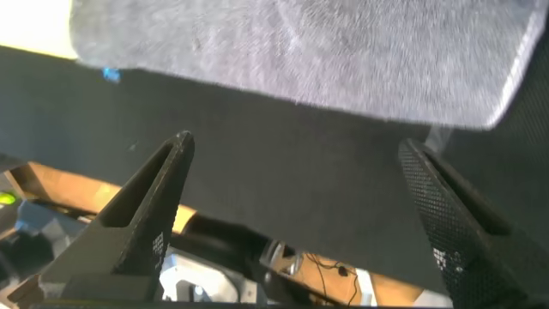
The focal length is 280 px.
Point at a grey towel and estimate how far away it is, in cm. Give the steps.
Position in the image: (300, 51)
Edges: (86, 64), (526, 64)
Span in pixels = 526 - 86 = 440 px
Physical span ≈ 32.1 cm
Distance = focal length * physical span / span in pixels = 280 * 32.1 / 440 = 20.4 cm
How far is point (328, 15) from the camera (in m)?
0.18
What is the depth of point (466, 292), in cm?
8.1
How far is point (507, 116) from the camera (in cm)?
18.2
